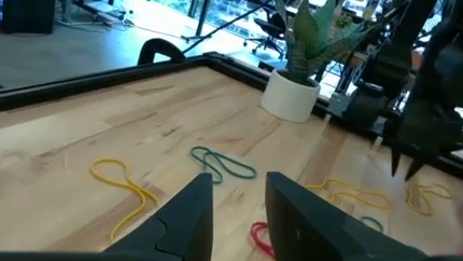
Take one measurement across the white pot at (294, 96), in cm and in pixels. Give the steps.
True size ≈ 9.7 cm
Opposite edges: (266, 87), (313, 107)
Apparent size = sqrt((313 - 266)^2 + (107 - 87)^2) = 51 px
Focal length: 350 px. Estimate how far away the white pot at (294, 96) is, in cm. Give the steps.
Depth = focal length * true size / apparent size = 350 * 9.7 / 51 = 66.6 cm
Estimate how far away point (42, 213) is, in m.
0.293
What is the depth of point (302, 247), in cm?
7.8
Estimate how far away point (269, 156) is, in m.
0.508
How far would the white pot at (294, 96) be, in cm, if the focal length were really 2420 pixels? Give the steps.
Depth = focal length * true size / apparent size = 2420 * 9.7 / 51 = 460.3 cm
